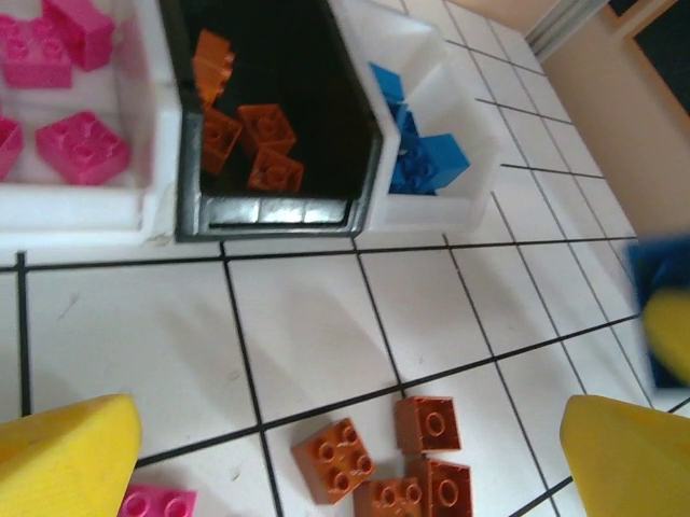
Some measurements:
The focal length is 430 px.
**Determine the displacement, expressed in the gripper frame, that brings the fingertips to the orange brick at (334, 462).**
Left: 0.2 inches / down: 4.6 inches / forward: 3.1 inches.

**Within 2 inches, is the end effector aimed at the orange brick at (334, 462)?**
No.

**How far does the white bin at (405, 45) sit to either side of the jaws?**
Right: 2.0 inches.

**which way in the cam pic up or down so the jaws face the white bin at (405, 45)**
Up.

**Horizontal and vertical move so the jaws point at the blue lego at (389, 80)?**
Right: 1.5 inches / up: 1.9 inches.

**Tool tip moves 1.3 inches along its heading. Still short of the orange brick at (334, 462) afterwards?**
Yes.

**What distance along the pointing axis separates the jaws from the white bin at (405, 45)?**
13.6 inches.

